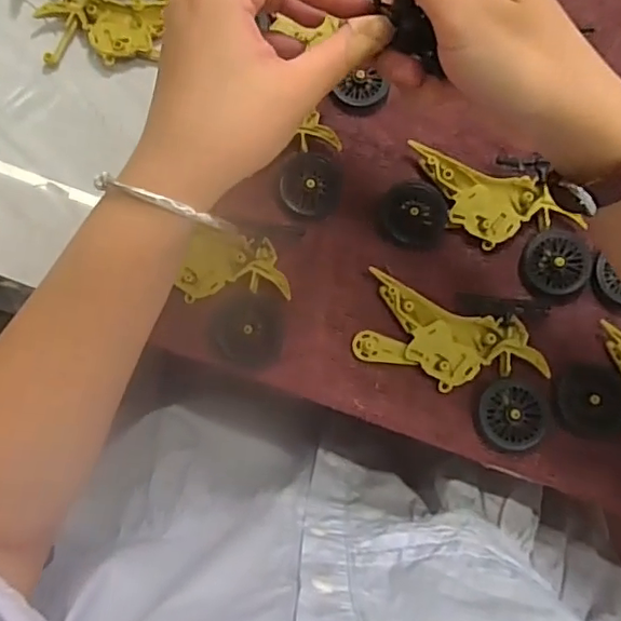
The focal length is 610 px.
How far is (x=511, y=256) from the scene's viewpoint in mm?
352

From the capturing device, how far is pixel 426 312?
34.1 cm

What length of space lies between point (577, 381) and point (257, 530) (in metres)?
0.197

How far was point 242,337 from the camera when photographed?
13.33 inches

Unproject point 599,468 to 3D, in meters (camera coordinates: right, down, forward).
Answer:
(0.153, 0.081, 0.342)

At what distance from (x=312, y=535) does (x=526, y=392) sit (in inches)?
5.60

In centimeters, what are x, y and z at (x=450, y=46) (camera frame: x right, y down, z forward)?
(5.2, -9.9, 21.9)

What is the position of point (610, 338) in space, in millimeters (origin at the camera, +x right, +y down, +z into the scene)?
(165, 13, 346)

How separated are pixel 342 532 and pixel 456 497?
7.4cm

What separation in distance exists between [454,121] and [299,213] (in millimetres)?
111

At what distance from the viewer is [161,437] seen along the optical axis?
453 millimetres

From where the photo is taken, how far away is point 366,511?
1.302 ft

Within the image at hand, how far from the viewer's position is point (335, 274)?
0.345 meters

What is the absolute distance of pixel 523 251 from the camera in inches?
13.85

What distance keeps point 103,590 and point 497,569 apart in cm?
18.3

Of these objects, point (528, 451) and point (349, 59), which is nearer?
point (349, 59)

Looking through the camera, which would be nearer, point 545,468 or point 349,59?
point 349,59

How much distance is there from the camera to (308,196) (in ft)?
1.136

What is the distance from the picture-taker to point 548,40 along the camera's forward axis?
0.213 metres

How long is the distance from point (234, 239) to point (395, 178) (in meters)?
0.101
